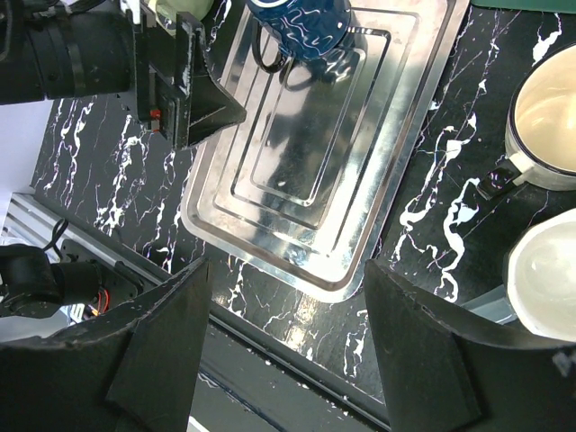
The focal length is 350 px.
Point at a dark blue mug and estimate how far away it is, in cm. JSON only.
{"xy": [307, 27], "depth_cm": 34.9}
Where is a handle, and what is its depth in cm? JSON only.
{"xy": [276, 67], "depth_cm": 41.4}
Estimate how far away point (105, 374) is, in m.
0.064
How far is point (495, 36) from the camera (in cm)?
31.8
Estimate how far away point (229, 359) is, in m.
0.424
